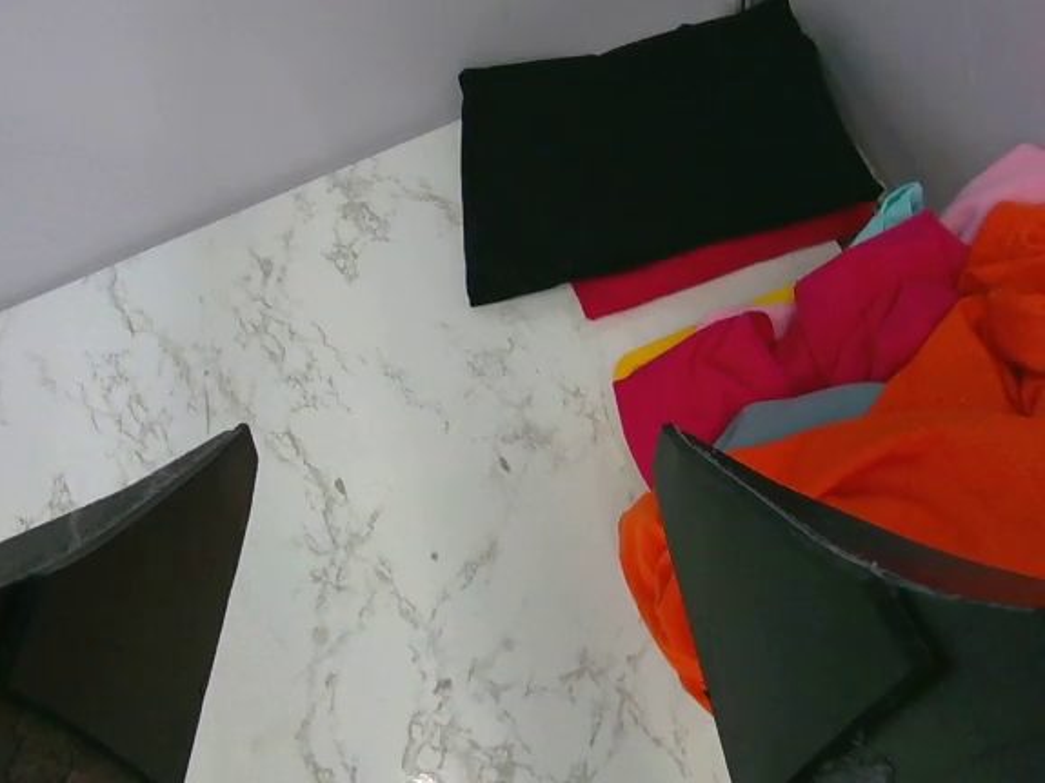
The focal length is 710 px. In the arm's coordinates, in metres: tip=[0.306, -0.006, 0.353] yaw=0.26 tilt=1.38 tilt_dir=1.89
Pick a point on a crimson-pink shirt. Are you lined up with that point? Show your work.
Crimson-pink shirt: at (791, 356)
Where the gripper would land if lowered vertically: (626, 639)
Offset right in the image ≈ 0.117 m
Offset up in the image ≈ 0.135 m
Image right, in the arm's axes = (cos(yaw), sin(yaw)) = (cos(0.26), sin(0.26)) = (0.966, 0.257)
Image up, in the arm's axes = (-sin(yaw), cos(yaw)) = (-0.257, 0.966)
Move = offset right × image right + offset up × image up = 0.117 × (0.966, 0.257) + 0.135 × (-0.257, 0.966) = (0.078, 0.160) m
Goal = tip + move = (0.306, -0.006) + (0.078, 0.160) = (0.384, 0.154) m
Length of the move = √(0.078² + 0.160²) = 0.178 m
Lined up (within 0.02 m)? 0.178 ≥ 0.02, so no
